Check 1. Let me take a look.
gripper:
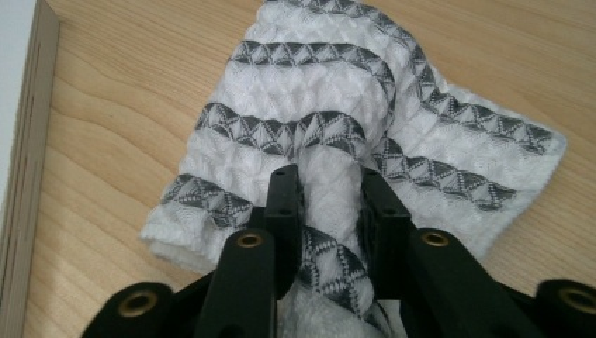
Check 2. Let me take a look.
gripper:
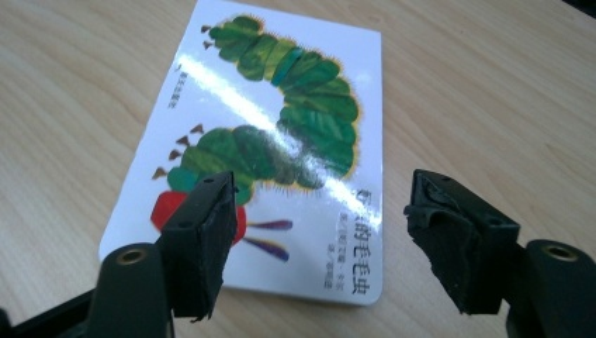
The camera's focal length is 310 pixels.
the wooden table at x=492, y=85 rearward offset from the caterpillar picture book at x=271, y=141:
5.9cm.
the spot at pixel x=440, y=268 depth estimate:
8.3cm.
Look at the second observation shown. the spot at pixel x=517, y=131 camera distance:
21.1cm.
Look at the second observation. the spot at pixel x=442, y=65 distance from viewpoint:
23.1cm.
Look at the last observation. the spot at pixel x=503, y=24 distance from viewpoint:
26.8cm.
